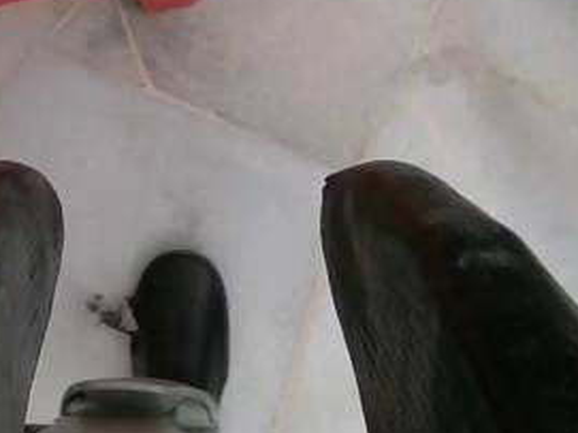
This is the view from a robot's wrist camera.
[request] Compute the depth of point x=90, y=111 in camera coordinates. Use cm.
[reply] 64.8 cm.
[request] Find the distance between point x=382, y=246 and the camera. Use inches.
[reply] It's 3.4 in away.
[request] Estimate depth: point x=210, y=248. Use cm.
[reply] I'd say 66.9 cm.
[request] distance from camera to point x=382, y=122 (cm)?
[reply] Looks like 68.9 cm.
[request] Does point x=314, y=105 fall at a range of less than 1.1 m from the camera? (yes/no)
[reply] Yes.
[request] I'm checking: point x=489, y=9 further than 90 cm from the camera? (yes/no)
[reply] No.
